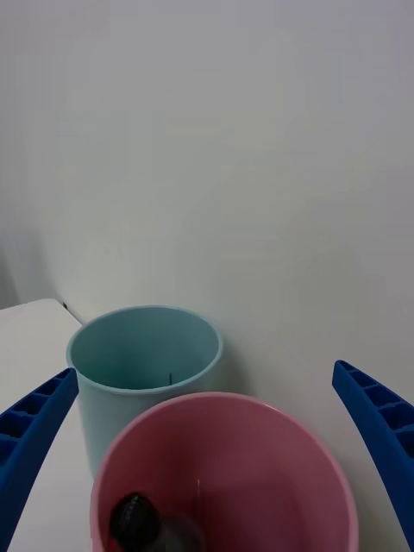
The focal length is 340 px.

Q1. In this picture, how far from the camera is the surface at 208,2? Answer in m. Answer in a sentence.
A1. The surface at 208,2 appears at a camera distance of 0.321 metres.

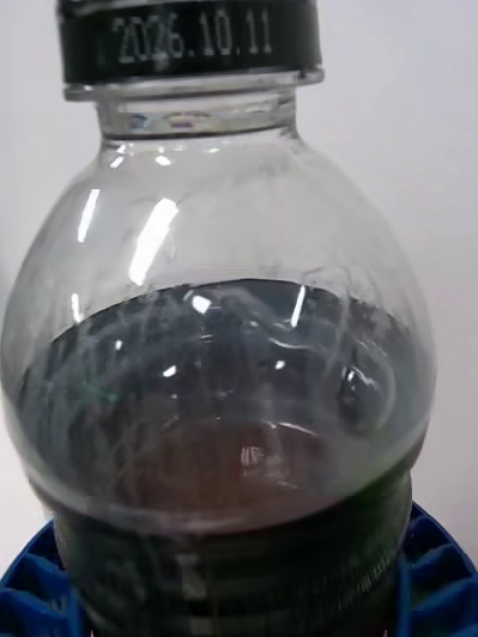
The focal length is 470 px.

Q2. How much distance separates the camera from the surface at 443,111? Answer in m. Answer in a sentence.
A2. In this image, the depth of the surface at 443,111 is roughly 0.220 metres.

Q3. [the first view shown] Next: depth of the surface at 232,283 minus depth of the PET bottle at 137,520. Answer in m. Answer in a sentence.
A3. The surface at 232,283 is more remote from the camera than the PET bottle at 137,520 by 0.169 metres.

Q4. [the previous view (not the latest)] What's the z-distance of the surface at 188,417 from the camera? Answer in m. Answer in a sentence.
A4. The camera depth at the surface at 188,417 is 0.295 metres.

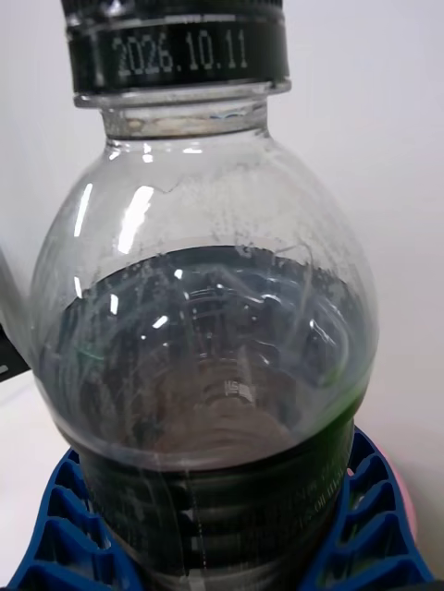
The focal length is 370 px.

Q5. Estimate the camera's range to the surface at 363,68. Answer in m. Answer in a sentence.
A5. The camera's distance to the surface at 363,68 comes out to 0.258 metres.

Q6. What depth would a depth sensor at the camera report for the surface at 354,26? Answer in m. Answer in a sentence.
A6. Measured from the camera, the surface at 354,26 is 0.252 metres away.

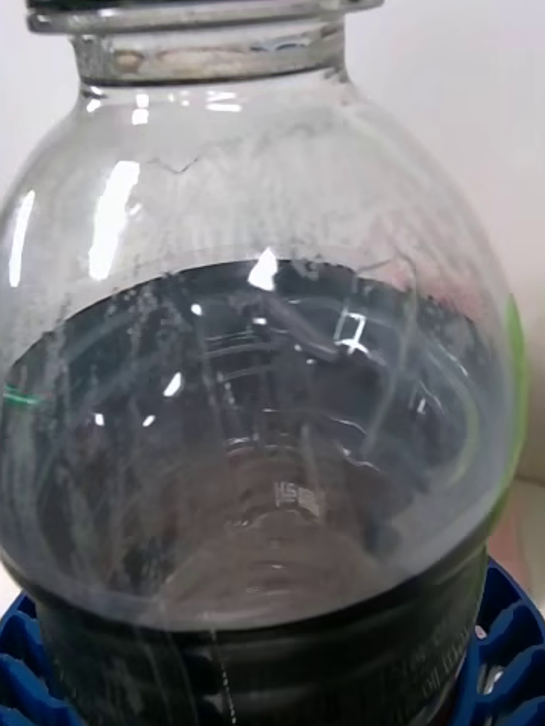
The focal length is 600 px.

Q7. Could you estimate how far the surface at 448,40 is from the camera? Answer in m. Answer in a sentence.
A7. The camera is separated from the surface at 448,40 by 0.418 metres.

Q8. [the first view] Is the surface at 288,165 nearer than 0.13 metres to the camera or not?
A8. no

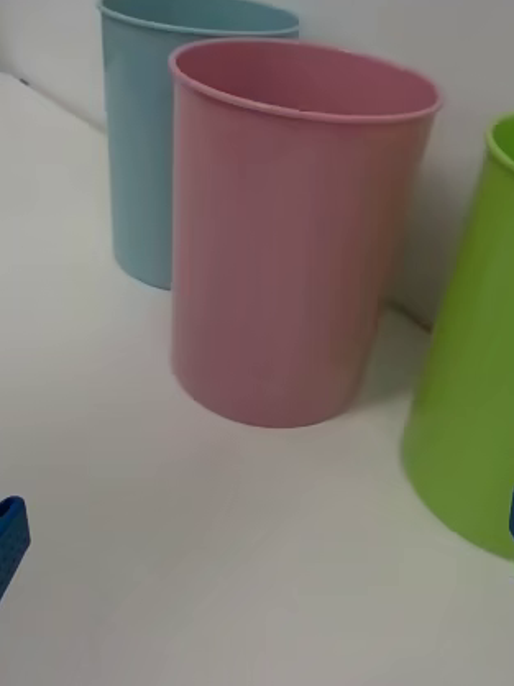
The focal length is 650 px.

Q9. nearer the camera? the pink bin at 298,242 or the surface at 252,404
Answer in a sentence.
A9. Of the pink bin at 298,242 and the surface at 252,404, the camera is closer to the pink bin at 298,242.

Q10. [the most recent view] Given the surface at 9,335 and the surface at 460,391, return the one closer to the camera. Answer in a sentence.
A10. Depth-wise, of the surface at 9,335 and the surface at 460,391, the nearer is the surface at 460,391.

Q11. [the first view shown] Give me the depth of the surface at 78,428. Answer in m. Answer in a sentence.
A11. The camera sees the surface at 78,428 at a depth of 0.533 metres.

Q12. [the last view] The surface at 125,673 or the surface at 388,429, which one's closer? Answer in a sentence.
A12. Between the surface at 388,429 and the surface at 125,673, the one closer to the camera is the surface at 125,673.

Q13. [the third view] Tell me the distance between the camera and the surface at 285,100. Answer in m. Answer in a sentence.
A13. Relative to the camera, the surface at 285,100 sits at a depth of 0.313 metres.

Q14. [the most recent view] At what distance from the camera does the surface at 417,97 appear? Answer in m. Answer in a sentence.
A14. The camera's distance to the surface at 417,97 comes out to 0.403 metres.

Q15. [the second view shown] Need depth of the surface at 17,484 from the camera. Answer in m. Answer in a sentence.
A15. In camera coordinates, the surface at 17,484 has a depth of 0.570 metres.

